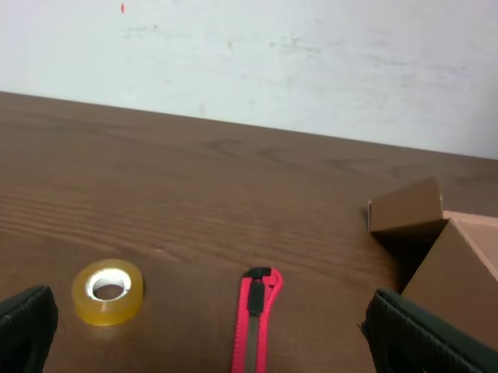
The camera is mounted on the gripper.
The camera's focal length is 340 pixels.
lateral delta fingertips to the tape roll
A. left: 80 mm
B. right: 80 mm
A.
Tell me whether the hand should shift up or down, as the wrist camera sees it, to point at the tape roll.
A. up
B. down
B.
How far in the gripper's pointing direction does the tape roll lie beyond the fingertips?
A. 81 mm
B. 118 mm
B.
